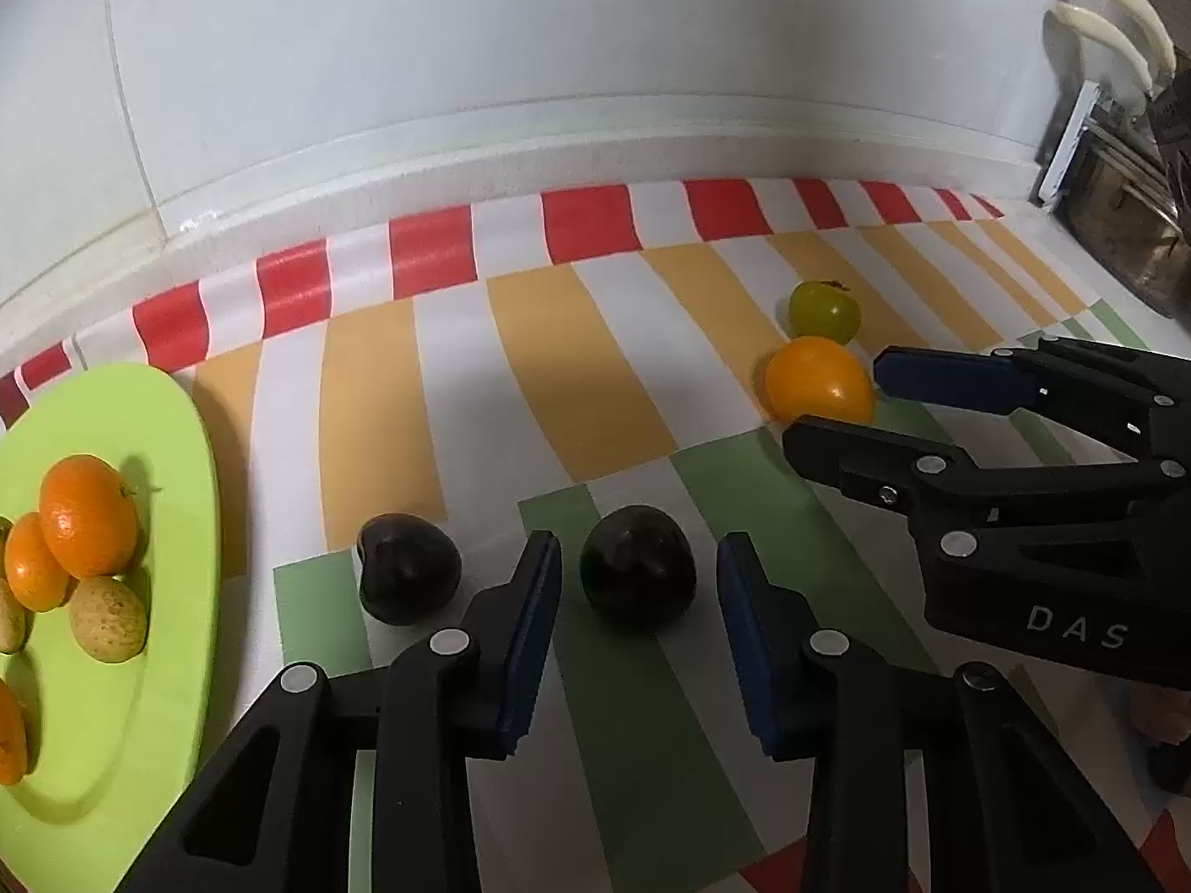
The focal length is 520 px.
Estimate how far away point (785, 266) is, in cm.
23.8
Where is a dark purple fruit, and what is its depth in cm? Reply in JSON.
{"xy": [639, 565], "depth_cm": 11.2}
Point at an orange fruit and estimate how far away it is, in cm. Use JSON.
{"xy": [817, 381], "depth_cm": 15.2}
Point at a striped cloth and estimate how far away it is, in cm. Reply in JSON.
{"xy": [559, 381], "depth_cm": 17.6}
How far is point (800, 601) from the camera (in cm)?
8.9
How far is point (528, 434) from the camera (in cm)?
16.0
